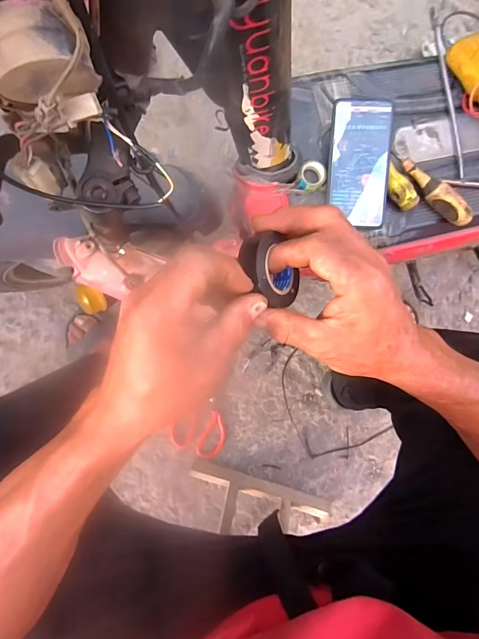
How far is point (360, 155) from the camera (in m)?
0.47
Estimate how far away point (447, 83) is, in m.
0.51
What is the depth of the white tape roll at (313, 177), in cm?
48.5
